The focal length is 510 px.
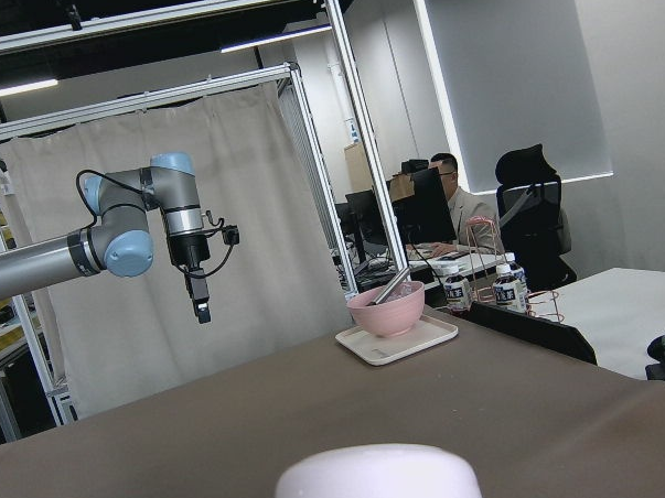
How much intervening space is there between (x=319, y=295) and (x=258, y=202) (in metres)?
0.447

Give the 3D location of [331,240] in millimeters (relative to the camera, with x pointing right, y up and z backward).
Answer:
(-5, 35, -2184)

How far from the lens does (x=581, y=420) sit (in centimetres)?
67.0

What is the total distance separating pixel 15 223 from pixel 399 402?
1645mm

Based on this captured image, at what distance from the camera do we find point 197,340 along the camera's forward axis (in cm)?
193.7

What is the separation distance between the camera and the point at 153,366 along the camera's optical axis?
6.189ft

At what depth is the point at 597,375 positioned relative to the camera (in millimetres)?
774

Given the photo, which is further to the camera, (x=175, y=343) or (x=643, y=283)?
(x=175, y=343)

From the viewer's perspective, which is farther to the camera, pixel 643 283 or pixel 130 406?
pixel 643 283

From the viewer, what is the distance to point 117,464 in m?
0.953

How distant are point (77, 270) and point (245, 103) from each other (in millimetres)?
1317

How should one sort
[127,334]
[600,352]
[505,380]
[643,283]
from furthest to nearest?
[127,334], [643,283], [600,352], [505,380]

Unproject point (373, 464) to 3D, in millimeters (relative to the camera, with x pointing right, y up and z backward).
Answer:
(11, -59, -138)

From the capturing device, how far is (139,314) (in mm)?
1879

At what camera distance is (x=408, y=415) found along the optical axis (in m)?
0.817

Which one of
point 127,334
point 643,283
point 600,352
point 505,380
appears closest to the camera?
point 505,380

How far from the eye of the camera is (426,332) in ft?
3.933

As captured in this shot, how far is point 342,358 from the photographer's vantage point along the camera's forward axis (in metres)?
1.186

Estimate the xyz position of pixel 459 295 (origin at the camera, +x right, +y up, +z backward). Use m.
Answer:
(0.322, -0.119, -1.294)

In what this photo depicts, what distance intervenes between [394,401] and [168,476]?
0.396 metres

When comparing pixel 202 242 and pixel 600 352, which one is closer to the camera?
pixel 202 242

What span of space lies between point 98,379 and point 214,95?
1134 mm

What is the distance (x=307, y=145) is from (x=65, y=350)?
1.211 meters
